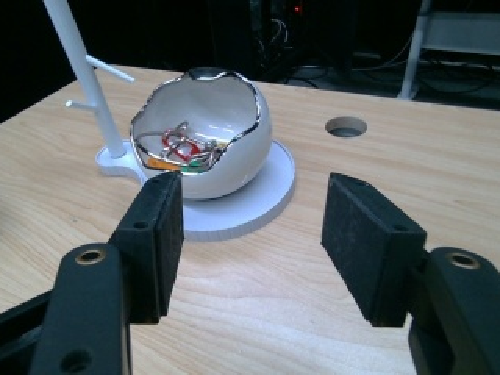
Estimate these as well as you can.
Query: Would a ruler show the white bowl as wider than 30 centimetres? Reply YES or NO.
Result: NO
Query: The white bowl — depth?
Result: 38.0 centimetres or so.
